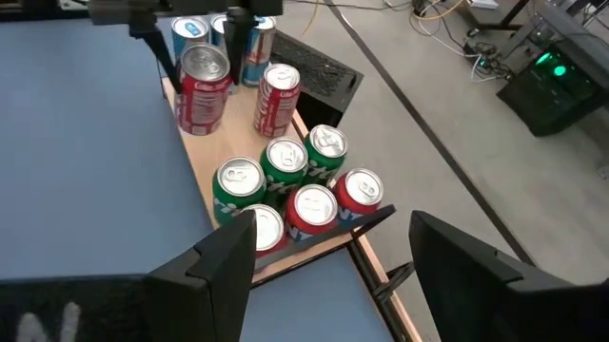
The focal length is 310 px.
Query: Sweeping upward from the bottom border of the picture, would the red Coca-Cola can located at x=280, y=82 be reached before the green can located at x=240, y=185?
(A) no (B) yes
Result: A
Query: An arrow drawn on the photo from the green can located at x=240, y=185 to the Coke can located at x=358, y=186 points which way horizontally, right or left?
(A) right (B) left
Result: A
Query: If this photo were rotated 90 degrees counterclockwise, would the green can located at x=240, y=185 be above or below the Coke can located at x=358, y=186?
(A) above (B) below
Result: B
